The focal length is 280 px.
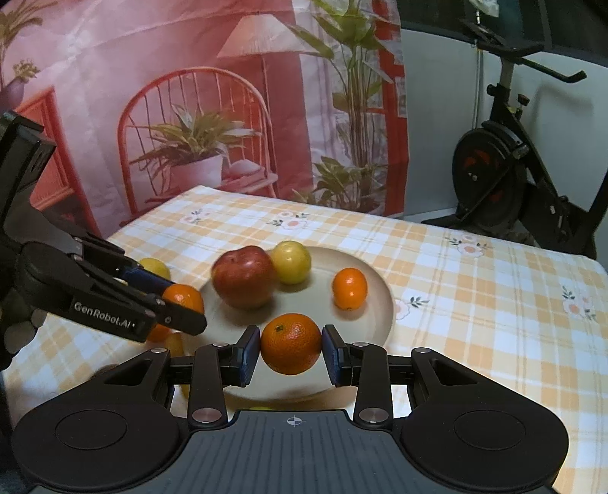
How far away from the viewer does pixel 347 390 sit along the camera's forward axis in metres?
0.20

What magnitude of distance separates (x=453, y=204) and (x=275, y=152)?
45.93 inches

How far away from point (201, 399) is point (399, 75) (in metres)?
1.03

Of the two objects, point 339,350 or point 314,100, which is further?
point 314,100

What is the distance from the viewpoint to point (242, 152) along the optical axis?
71.7cm

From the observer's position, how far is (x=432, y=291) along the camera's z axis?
10.94 inches

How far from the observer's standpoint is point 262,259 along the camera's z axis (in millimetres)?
263

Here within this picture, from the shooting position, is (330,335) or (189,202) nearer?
(330,335)

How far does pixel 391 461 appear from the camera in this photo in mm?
42

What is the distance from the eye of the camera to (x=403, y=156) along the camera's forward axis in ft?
2.96

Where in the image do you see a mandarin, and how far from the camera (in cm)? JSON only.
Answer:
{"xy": [291, 342], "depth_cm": 13.5}

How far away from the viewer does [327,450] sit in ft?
0.15

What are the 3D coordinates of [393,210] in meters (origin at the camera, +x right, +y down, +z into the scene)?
(0.391, -0.211, 1.024)

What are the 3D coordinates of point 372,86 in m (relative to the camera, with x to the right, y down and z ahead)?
(0.258, -0.563, 0.738)

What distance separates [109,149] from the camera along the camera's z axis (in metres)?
0.56

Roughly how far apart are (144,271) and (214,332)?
0.296ft

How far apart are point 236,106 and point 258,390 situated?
679mm

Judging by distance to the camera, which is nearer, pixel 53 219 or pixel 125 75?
pixel 53 219
